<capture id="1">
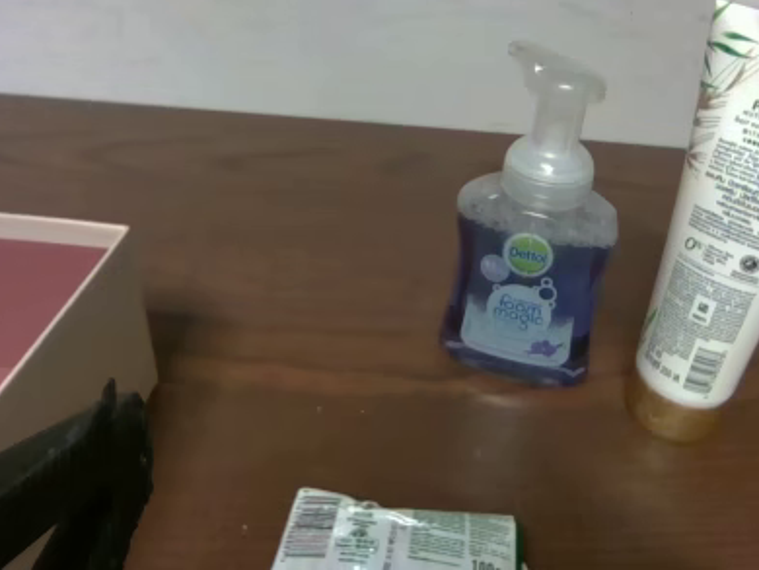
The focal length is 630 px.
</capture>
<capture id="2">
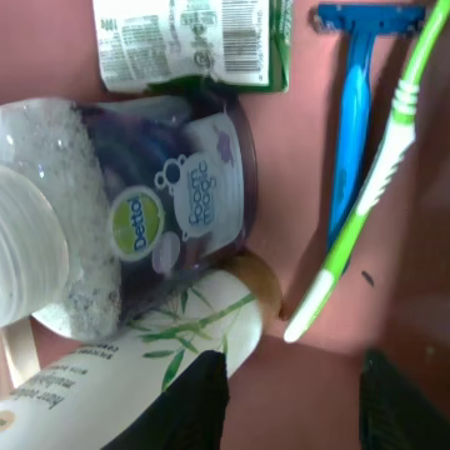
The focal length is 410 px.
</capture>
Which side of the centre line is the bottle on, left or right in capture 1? right
